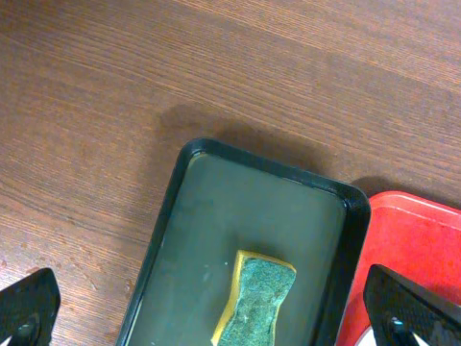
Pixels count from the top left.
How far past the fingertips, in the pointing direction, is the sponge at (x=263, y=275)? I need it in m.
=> Roughly 0.151m.
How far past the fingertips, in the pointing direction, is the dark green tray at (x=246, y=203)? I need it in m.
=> Roughly 0.208m.
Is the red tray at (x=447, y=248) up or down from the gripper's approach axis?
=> Down.
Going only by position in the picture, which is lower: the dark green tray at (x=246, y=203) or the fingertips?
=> The fingertips.
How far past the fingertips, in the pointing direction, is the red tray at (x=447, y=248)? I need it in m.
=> Roughly 0.191m.
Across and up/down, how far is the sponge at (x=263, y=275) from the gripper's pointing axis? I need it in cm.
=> Right 4.7cm, down 14.3cm.
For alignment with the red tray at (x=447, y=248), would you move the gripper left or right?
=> Right.
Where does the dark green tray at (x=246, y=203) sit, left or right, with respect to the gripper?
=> Right.
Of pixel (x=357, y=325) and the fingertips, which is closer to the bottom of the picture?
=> Pixel (x=357, y=325).
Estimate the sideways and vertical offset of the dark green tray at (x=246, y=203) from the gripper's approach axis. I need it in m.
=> Right 0.034m, down 0.099m.
